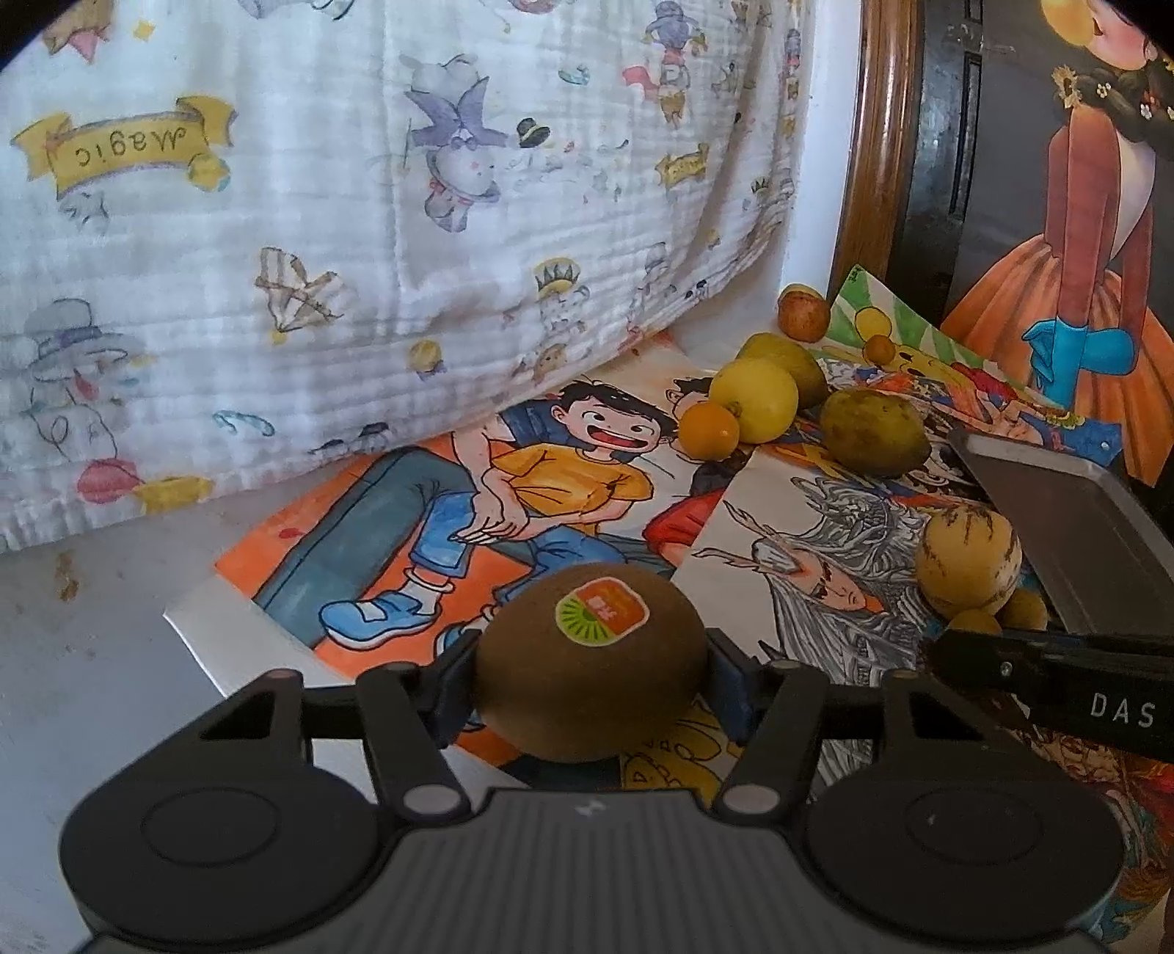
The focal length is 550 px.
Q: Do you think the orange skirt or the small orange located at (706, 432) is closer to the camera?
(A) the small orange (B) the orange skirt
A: A
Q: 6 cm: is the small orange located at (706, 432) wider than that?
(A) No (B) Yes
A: A
